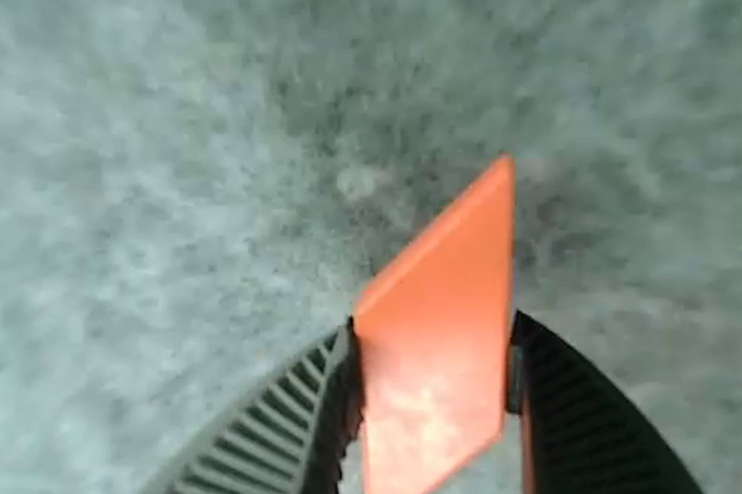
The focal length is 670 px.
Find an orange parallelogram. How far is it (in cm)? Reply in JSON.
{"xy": [433, 317], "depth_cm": 11.5}
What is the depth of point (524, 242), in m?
0.133
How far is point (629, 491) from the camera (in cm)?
8.6
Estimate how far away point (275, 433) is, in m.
0.096
